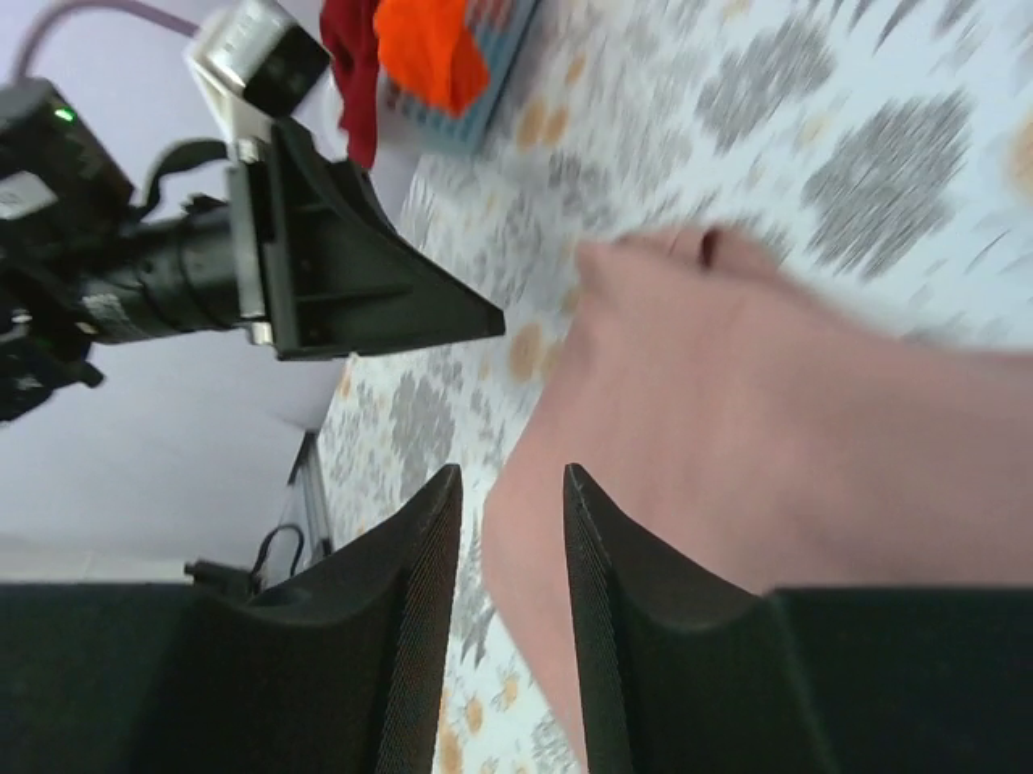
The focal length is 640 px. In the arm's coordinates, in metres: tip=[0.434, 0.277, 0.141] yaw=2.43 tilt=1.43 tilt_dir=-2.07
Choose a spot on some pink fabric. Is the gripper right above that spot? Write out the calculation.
Pink fabric: pixel (798, 447)
Going straight down, the gripper lands at: (792, 531)
Error right in the image ≈ 0.008 m
Error up in the image ≈ 0.026 m
Image right, in the arm's axes = (cos(yaw), sin(yaw)) = (cos(2.43), sin(2.43)) = (-0.757, 0.653)
Image up, in the arm's axes = (-sin(yaw), cos(yaw)) = (-0.653, -0.757)
Move = error right × image right + error up × image up = 0.008 × (-0.757, 0.653) + 0.026 × (-0.653, -0.757) = (-0.023, -0.014) m
New position = tip + move = (0.434, 0.277) + (-0.023, -0.014) = (0.411, 0.263) m
Length of the move = √((-0.023)² + (-0.014)²) = 0.027 m
Lined up (within 0.02 m)? 0.027 ≥ 0.02, so no
